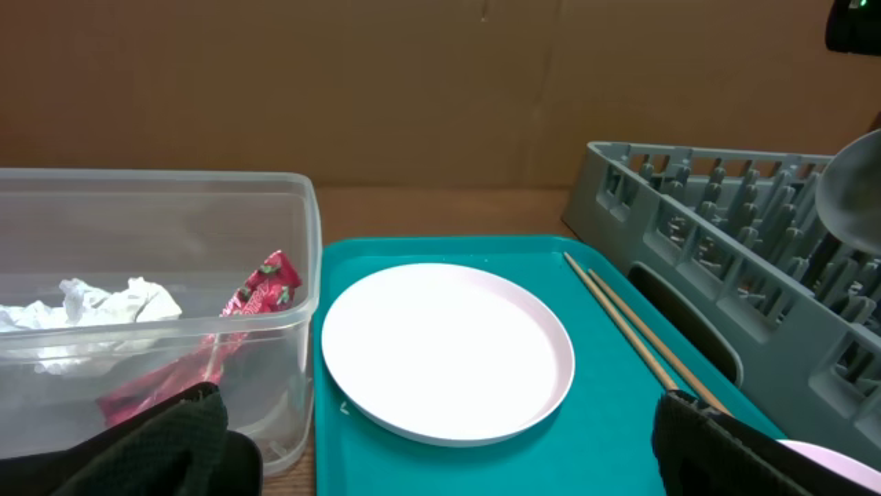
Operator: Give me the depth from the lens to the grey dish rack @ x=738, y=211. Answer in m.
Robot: The depth is 0.589 meters.
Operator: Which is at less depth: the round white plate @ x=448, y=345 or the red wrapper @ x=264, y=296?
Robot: Closer: the red wrapper
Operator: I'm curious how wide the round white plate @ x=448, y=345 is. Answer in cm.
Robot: About 18.0 centimeters across.
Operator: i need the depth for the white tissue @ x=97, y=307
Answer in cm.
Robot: Around 28.6 centimeters.
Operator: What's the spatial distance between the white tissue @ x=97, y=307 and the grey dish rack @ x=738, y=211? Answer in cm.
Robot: About 69.3 centimeters.
